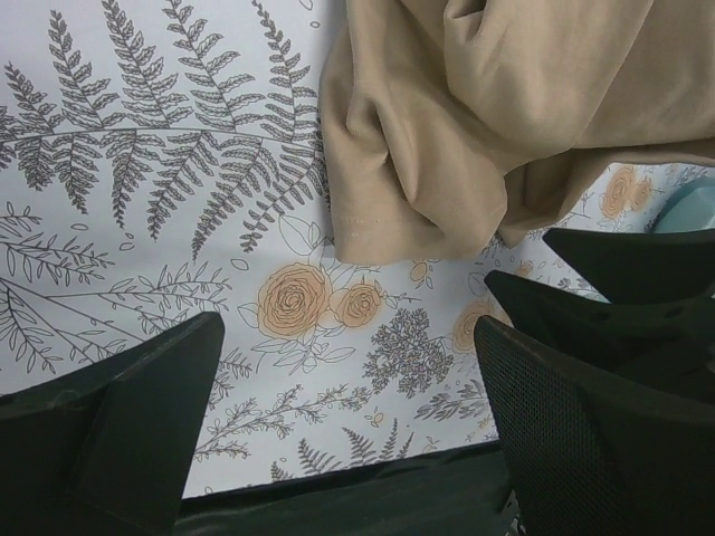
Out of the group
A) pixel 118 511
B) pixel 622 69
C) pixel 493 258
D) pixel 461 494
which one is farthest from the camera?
pixel 461 494

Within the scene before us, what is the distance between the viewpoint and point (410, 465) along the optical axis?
33.0 cm

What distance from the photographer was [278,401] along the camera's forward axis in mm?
234

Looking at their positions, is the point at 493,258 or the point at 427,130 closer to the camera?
the point at 427,130

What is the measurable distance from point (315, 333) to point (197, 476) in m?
0.09

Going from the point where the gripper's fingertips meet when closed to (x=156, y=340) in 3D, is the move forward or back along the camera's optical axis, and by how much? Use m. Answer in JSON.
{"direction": "back", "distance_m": 0.034}

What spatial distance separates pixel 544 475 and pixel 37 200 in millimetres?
169

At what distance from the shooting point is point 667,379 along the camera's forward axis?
17.4cm

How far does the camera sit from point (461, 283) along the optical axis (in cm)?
28.2

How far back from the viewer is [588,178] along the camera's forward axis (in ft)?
0.73

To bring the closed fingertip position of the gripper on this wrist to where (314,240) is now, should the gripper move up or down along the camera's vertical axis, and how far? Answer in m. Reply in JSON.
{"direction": "up", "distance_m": 0.033}

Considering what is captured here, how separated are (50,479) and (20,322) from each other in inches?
4.49

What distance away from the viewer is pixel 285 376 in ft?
0.76

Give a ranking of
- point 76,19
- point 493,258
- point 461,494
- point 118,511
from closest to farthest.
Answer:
point 118,511 < point 76,19 < point 493,258 < point 461,494

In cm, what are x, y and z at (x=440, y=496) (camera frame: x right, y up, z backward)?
(7.9, -19.2, -37.2)

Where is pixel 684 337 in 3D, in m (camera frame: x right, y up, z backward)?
(0.126, -0.025, -0.162)

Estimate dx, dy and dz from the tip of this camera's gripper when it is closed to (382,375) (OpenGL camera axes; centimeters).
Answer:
(2.2, -4.6, -12.3)

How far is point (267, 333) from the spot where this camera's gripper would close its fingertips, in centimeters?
7.6

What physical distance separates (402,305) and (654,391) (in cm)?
17.6

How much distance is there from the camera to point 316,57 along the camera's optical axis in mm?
178

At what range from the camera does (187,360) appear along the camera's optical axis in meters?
0.12

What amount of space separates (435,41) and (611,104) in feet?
0.27

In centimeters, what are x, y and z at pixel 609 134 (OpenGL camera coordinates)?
(11.7, 6.2, -19.4)

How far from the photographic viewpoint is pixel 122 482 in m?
0.09

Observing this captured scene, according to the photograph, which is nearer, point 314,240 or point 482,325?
point 482,325

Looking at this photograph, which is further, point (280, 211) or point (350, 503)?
point (350, 503)

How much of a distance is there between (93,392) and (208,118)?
0.12 meters
